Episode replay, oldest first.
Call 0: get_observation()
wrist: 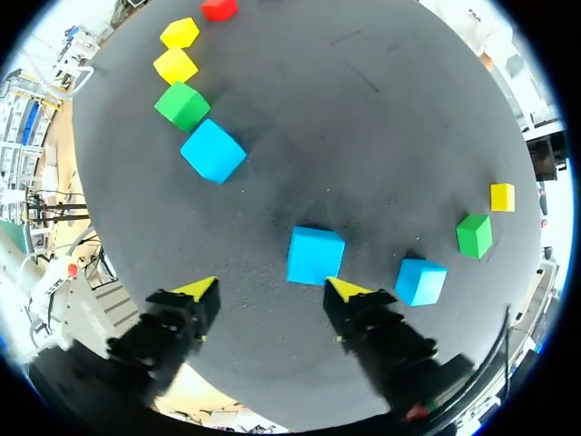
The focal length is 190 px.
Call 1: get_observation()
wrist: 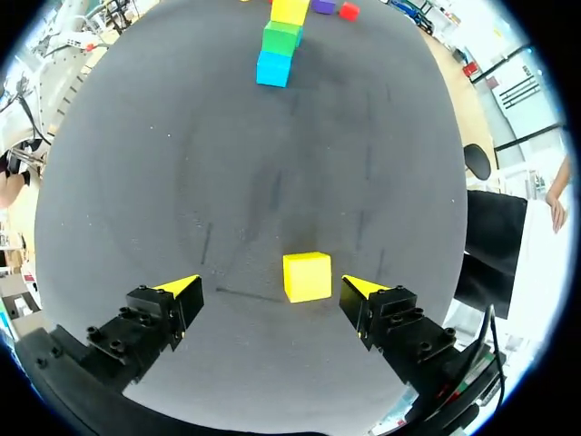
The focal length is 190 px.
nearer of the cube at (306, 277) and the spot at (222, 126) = the cube at (306, 277)
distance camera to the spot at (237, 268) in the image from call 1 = 0.148 m
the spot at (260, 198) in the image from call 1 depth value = 0.154 m
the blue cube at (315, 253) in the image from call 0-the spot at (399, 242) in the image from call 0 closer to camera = the blue cube at (315, 253) in the image from call 0
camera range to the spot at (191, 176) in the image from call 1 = 0.150 m
